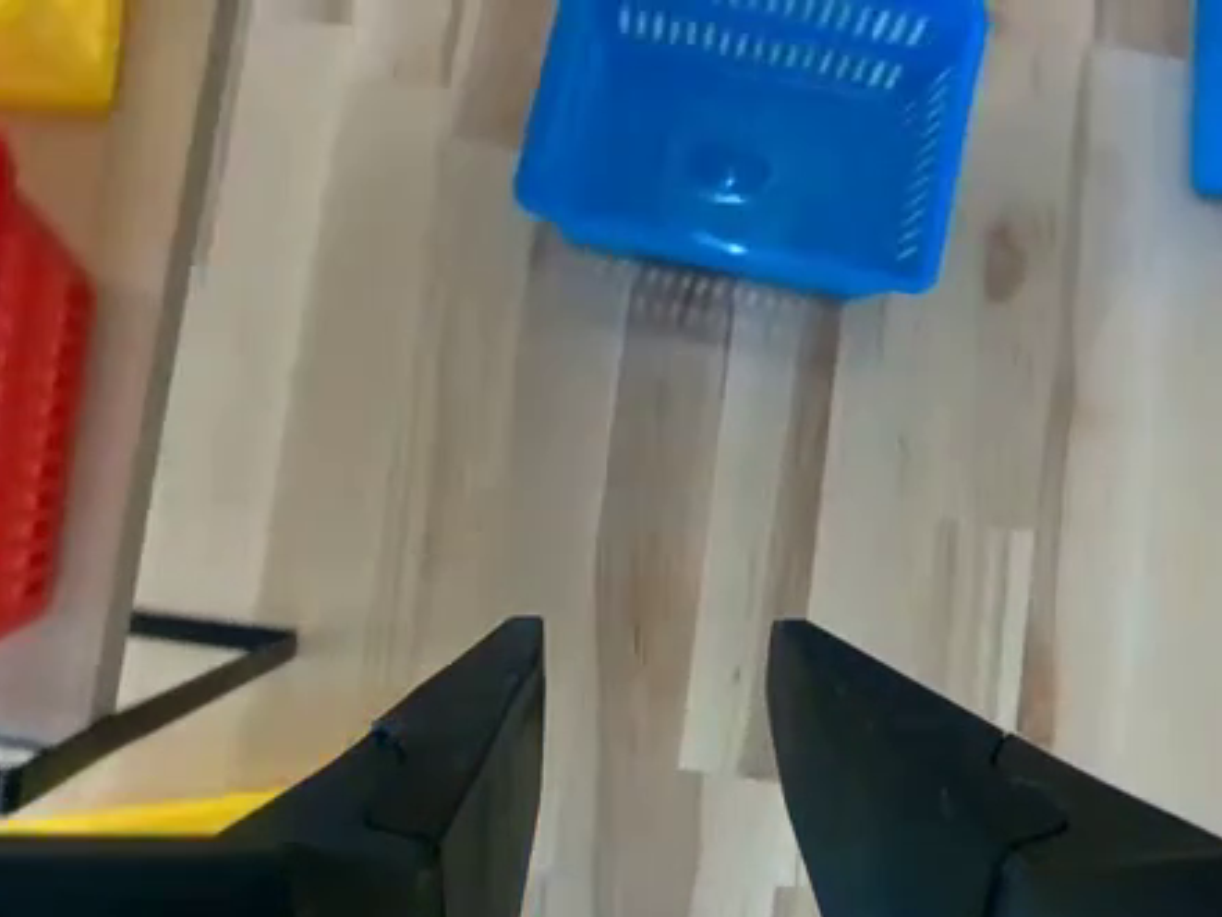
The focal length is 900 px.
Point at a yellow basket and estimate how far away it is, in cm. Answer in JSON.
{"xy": [20, 54], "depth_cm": 21.3}
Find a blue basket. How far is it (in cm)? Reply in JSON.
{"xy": [746, 123], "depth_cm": 38.2}
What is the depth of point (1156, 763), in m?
0.362
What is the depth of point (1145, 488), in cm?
37.0
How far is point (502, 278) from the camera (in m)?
0.379
